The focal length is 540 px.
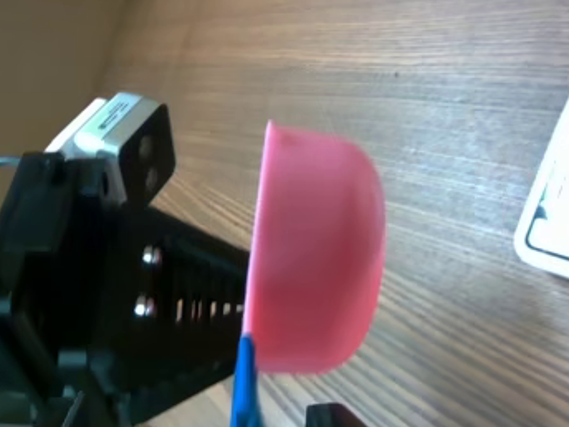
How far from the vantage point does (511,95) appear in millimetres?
308

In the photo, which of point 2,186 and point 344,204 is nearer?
point 344,204

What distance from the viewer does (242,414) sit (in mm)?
100

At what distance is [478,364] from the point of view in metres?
0.277

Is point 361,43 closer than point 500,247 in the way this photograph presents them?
No

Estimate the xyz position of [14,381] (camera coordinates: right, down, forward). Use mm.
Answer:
(-83, 52, 154)

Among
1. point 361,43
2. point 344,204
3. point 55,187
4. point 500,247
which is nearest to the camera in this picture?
point 344,204

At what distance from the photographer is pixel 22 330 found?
137mm

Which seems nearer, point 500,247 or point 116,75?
point 500,247

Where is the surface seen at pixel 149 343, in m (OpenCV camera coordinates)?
(-0.040, 0.039, 0.155)

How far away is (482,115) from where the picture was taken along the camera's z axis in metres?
0.317

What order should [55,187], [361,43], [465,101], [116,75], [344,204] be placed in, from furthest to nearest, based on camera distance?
[116,75]
[361,43]
[465,101]
[55,187]
[344,204]

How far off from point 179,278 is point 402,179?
19.4 centimetres

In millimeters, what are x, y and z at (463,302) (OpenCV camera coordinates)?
(91, 46, 292)

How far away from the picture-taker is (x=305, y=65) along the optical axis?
444 mm

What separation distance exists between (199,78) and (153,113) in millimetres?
358

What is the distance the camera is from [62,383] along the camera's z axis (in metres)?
0.158

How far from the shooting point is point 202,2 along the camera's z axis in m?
0.611

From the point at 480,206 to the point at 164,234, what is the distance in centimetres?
18.6

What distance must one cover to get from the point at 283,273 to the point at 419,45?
0.277 metres

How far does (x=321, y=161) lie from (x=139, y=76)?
603 mm

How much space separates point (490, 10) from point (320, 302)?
26.6 cm

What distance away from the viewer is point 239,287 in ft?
0.612
